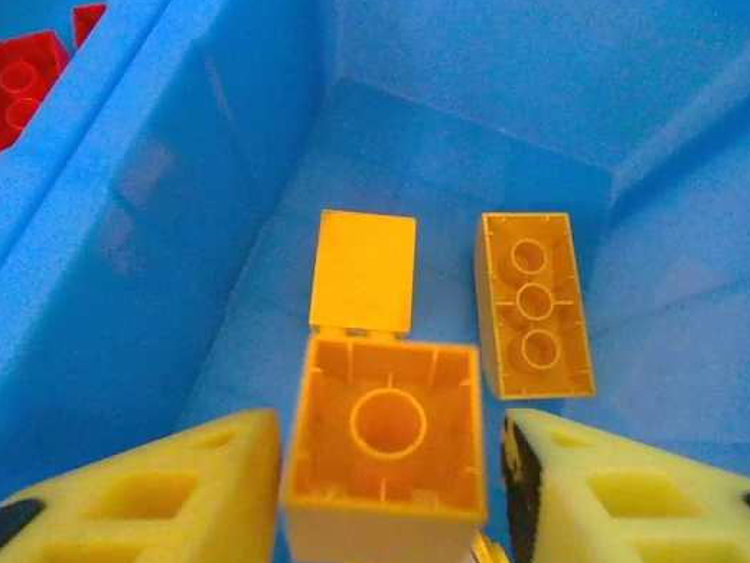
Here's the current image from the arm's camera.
Someone sees this photo directly on a screen. Which half, left or right, should they look at to find the part of the bright blue plastic tray at <609, 51>? Right
If the yellow-orange lego at <528, 289> were knocked straight sideways toward the farther of the photo's left and right edges, which edge would it head for, right or left? Left
